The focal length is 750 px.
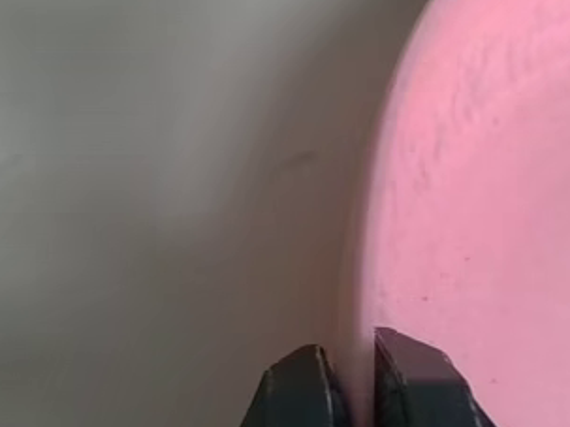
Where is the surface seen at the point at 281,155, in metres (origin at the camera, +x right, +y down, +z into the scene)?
(-0.001, -0.010, 0.133)

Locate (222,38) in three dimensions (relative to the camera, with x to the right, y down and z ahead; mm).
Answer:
(-11, -31, 137)

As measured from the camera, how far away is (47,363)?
0.354 feet

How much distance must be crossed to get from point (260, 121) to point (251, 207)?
1.7 cm

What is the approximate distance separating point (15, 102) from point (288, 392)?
7.3cm

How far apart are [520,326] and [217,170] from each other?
0.057 m

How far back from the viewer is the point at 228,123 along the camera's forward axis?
0.132m

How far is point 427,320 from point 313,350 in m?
0.036

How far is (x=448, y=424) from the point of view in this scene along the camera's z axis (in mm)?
71

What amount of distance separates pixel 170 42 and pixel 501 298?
7.1 cm

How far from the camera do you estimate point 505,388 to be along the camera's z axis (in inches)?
4.60

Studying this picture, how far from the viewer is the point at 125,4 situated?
0.438 ft

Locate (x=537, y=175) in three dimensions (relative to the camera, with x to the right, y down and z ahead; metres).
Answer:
(0.045, -0.006, 0.136)

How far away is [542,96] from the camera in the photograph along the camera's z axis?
0.143 m

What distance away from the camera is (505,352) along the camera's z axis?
119 millimetres

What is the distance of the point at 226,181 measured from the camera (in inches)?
5.03

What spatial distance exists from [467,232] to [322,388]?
0.057 meters

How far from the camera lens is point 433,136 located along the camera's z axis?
125 mm
